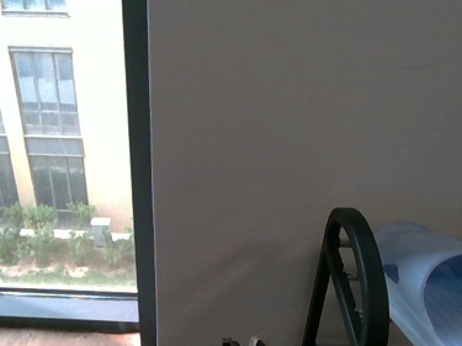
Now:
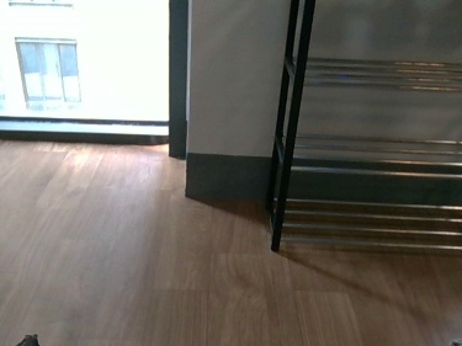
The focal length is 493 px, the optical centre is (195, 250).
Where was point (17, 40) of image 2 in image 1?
[16, 47]
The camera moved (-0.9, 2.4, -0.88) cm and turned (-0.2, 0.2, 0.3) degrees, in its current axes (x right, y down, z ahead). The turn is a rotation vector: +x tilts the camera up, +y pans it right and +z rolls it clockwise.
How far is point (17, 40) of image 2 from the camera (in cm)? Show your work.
Match in image 1: (16, 47)
Lens distortion: small
Without the rotation = (16, 47) rotated by (0.2, -0.2, -0.3) degrees = (13, 46)
Disparity in y = 46 - 40 = 6 px, too small to triangulate
Estimated depth ≈ 154.7 cm
